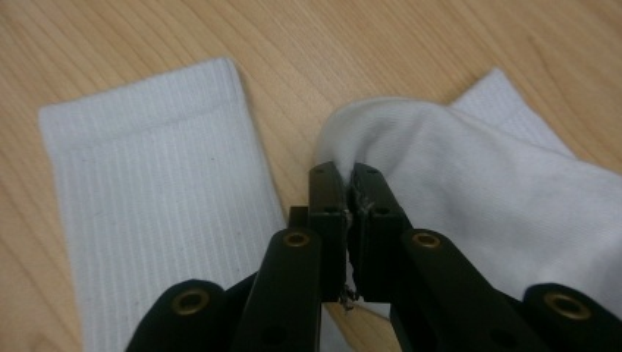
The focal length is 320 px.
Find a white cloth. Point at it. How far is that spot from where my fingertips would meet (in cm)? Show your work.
Where the fingertips would meet: at (335, 194), depth ≈ 11.2 cm
White cloth: at (172, 216), depth ≈ 11.1 cm
Forward = object depth - fingertip depth = 11.1 - 11.2 = -0.1 cm
Right of the fingertips ≈ -5.7 cm
Down from the fingertips ≈ 0.8 cm
Straight-line distance = sqrt(forward^2 + right^2 + down^2) = sqrt((-0.1)^2 + (-5.7)^2 + 0.8^2) = 5.8 cm
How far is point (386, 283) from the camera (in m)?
0.078
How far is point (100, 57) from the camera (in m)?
0.128
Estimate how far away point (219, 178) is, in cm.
11.5
